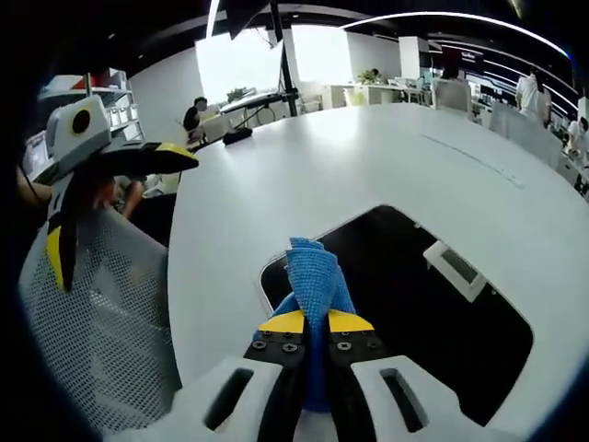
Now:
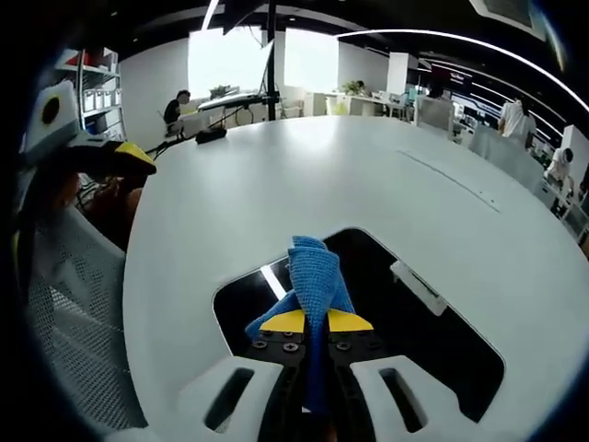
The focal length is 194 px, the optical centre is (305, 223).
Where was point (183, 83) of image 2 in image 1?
[198, 90]
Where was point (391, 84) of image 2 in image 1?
[405, 69]
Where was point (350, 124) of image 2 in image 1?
[370, 113]
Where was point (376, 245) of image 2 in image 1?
[405, 221]
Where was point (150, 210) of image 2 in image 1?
[186, 208]
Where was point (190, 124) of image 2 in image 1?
[211, 129]
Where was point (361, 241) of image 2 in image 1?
[393, 216]
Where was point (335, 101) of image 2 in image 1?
[353, 92]
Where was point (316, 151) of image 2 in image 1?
[340, 141]
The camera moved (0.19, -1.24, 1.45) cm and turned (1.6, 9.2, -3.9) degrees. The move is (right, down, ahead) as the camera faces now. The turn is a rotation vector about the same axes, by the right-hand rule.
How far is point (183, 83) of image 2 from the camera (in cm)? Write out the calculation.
Same point in image 1: (198, 90)
Lens distortion: too large to triangulate
Depth ≈ 252.2 cm
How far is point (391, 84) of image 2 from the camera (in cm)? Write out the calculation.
Same point in image 1: (405, 69)
Lens distortion: too large to triangulate
Depth ≈ 389.8 cm
